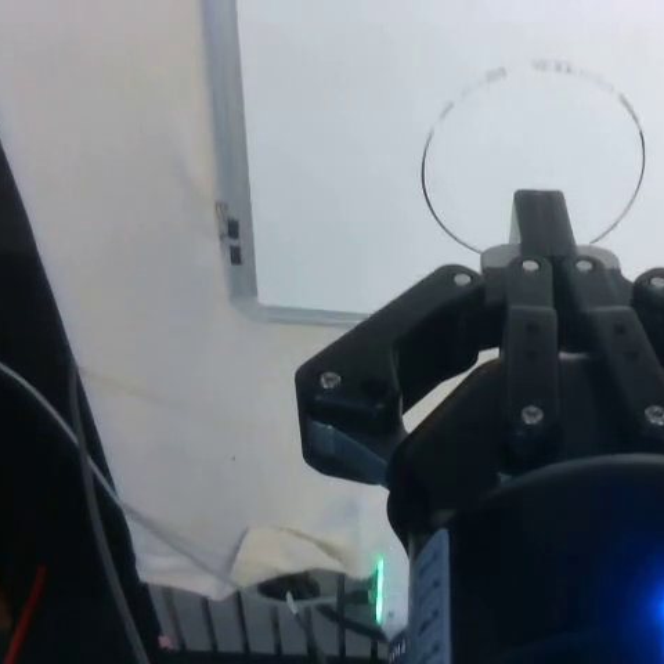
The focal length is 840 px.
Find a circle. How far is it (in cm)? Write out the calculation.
Pixel: (540, 123)
Opposite edges: (420, 163), (645, 144)
Size in the image = √((645 − 420)² + (163 − 144)²) = 226 px
Real size ≈ 15.3 cm
Depth = focal length × real size ÷ size in the image = 840 × 15.3 ÷ 226 = 56.9 cm
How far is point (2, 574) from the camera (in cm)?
110.1
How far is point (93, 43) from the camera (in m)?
0.540
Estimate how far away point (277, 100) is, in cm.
55.7
